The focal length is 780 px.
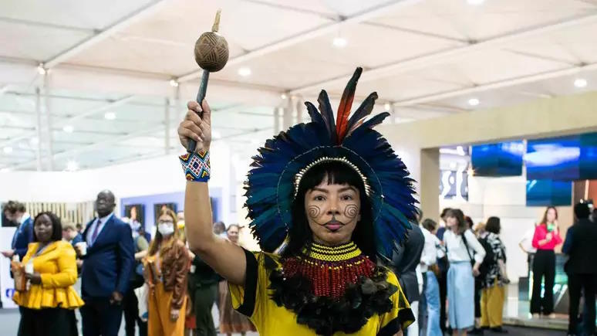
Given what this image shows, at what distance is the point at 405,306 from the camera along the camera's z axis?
7.39 feet

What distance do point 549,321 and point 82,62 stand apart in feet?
28.4

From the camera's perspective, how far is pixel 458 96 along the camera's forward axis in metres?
16.2

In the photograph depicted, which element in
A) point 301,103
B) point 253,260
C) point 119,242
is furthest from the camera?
point 301,103

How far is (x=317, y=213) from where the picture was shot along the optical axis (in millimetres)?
2127

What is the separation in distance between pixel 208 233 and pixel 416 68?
12057 mm

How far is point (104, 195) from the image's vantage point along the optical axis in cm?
614

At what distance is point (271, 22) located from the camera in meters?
11.0

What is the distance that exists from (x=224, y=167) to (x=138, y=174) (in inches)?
93.0

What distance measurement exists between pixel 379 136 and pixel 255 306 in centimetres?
58

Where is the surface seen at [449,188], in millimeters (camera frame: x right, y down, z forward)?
(3121, 431, 16203)

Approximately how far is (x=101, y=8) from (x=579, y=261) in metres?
6.78

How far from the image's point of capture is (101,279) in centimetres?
599

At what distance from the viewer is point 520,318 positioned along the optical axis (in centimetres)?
1005

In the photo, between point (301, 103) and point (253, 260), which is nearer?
point (253, 260)

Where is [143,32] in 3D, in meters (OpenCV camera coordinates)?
(-2.28, -1.99, 11.53)

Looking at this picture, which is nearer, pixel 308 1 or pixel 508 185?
pixel 308 1

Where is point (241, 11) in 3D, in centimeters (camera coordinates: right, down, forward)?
(-77, -210, 1054)

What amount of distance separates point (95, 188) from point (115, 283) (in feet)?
24.3

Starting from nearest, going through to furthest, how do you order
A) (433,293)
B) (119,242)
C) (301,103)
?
(119,242) < (433,293) < (301,103)

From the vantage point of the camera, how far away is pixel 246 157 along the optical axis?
533 inches

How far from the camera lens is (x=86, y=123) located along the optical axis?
17891 mm

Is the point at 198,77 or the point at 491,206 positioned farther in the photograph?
the point at 491,206
